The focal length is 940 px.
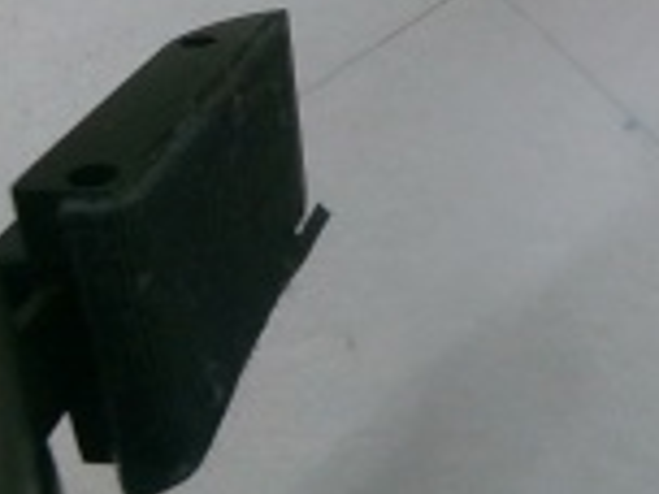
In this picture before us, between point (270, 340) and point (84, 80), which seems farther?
point (84, 80)

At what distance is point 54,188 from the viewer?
3.22 inches

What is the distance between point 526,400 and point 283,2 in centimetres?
8.9

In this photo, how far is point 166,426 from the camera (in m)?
0.088

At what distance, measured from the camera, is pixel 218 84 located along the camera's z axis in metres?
0.095

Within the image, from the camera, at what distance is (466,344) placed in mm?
148

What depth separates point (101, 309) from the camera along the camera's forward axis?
83 mm

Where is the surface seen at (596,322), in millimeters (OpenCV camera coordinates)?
(42, 12, 145)

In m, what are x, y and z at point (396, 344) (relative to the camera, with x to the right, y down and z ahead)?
(0.011, 0.015, 0.150)

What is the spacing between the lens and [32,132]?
18.0cm

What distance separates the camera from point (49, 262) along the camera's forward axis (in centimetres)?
8.5

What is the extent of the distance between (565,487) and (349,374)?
37 mm

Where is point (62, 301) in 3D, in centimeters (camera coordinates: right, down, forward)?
(-2.1, 0.4, 8.5)

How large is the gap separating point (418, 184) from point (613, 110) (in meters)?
0.037

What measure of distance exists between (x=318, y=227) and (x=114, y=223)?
0.079 metres

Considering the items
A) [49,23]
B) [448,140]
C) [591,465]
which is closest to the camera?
[591,465]

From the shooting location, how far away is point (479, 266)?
0.153 m

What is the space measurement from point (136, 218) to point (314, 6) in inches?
4.31

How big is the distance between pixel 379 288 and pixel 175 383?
7.0 centimetres

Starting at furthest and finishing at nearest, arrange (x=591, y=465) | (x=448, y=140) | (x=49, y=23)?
(x=49, y=23) → (x=448, y=140) → (x=591, y=465)

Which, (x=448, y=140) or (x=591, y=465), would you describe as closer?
(x=591, y=465)

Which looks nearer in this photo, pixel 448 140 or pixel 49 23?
pixel 448 140

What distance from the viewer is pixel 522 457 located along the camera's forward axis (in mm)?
139
